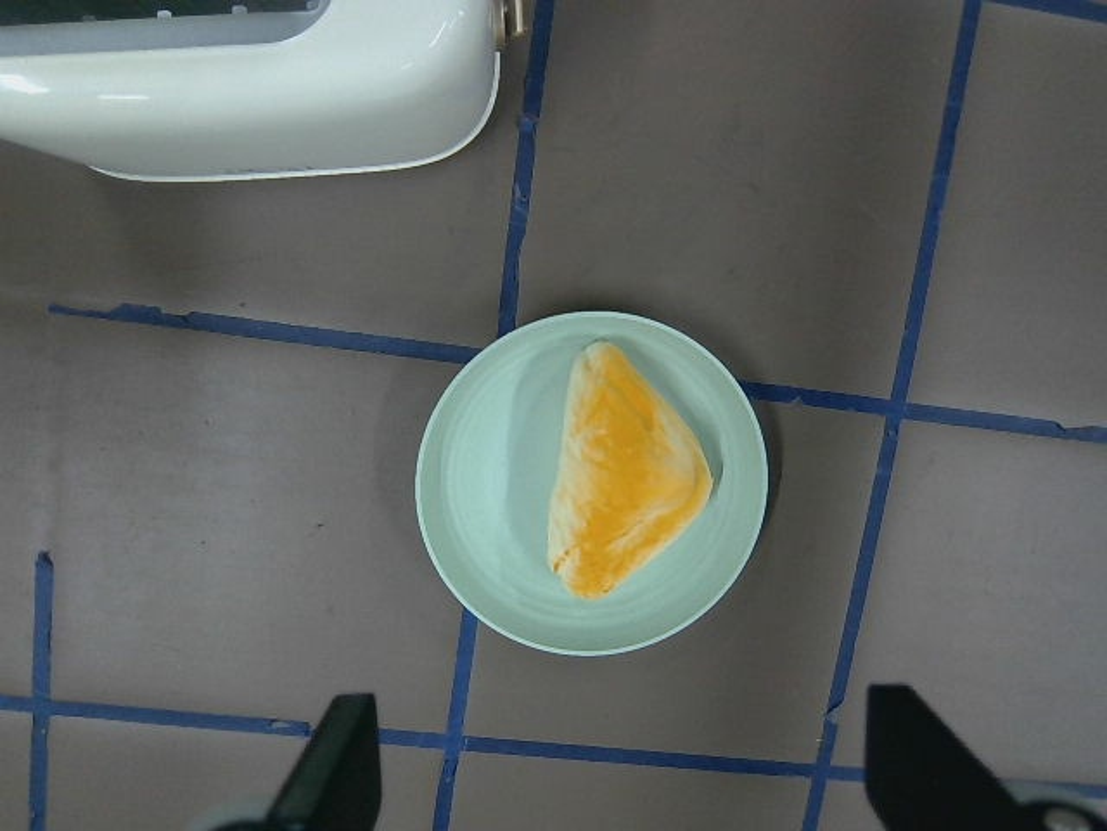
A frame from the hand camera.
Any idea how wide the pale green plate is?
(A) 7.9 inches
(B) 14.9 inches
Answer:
A
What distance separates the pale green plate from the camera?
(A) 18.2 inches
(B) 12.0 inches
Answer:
A
